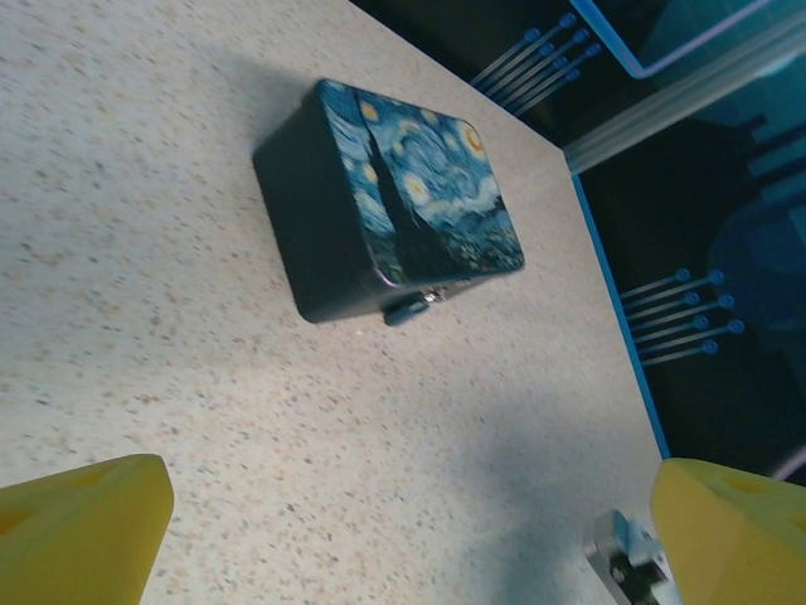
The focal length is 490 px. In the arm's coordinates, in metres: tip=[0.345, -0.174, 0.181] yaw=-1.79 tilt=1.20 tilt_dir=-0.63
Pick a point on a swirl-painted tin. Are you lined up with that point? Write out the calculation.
Swirl-painted tin: at (414, 189)
Spot straight below the gripper: (108, 537)
Gap right in the picture ~ 0.092 m
Gap up in the picture ~ 0.200 m
Picture right, in the arm's axes = (cos(yaw), sin(yaw)) = (cos(-1.79), sin(-1.79)) = (-0.217, -0.976)
Picture up, in the arm's axes = (-sin(yaw), cos(yaw)) = (0.976, -0.217)
Move = gap right * picture right + gap up * picture up = 0.092 * (-0.217, -0.976) + 0.200 * (0.976, -0.217) = (0.175, -0.133) m
Target = tip + move = (0.345, -0.174) + (0.175, -0.133) = (0.520, -0.307) m
Distance to move = sqrt(0.175**2 + (-0.133)**2) = 0.220 m
Lined up (within 0.02 m)? 0.220 >= 0.02, so no
